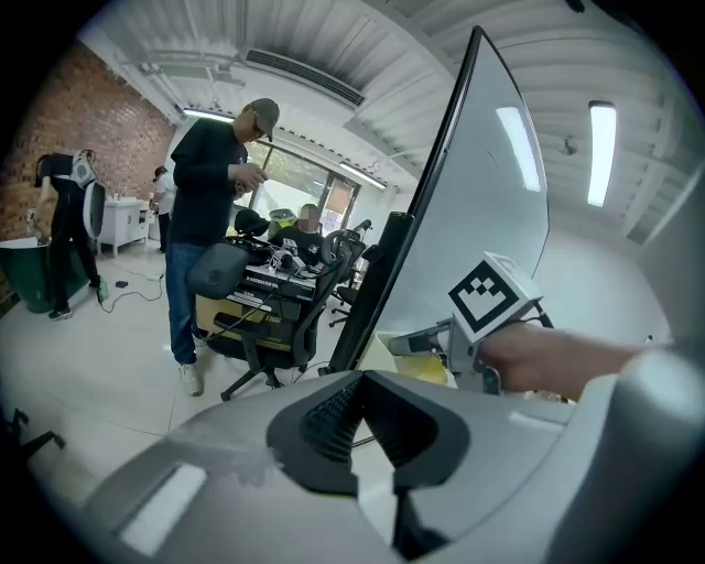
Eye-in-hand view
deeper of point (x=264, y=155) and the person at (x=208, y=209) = point (x=264, y=155)
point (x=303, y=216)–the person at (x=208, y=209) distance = 96 centimetres
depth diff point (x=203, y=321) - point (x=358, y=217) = -318 centimetres
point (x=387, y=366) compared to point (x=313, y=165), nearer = point (x=387, y=366)
